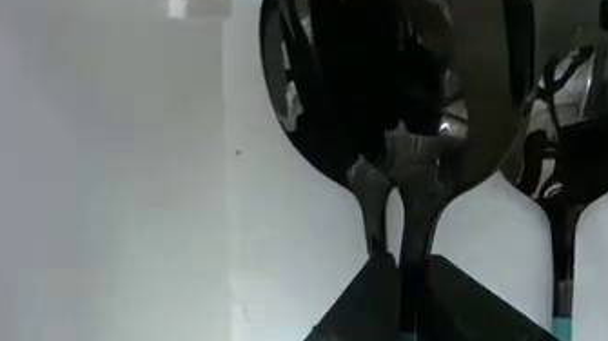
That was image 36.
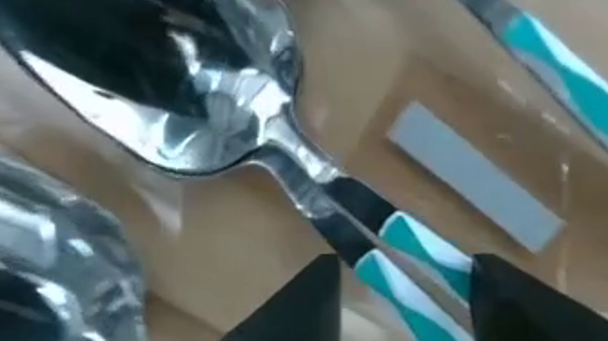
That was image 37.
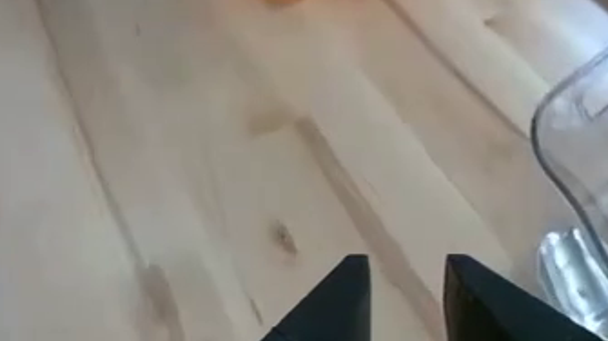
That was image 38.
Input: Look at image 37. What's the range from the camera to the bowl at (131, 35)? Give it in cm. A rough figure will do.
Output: 11
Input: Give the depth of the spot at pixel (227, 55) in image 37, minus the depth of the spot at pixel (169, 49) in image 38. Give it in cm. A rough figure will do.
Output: -29
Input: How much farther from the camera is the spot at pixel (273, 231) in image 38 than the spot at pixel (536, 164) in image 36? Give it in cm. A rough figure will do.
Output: 19
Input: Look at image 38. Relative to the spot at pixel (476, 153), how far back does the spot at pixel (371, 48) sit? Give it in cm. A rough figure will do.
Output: 6
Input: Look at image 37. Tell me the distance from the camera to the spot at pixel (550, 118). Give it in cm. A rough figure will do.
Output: 11
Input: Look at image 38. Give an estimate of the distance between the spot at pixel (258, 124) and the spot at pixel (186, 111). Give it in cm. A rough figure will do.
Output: 5
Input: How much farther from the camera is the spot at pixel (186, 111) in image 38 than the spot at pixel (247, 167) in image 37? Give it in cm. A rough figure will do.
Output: 24
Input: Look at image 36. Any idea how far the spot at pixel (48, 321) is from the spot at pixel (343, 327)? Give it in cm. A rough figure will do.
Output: 5
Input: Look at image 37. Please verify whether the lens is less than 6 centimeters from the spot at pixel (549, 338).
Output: Nope
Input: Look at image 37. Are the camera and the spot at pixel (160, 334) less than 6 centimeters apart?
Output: Nope
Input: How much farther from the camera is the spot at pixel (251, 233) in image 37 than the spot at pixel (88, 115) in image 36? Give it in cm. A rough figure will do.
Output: 3
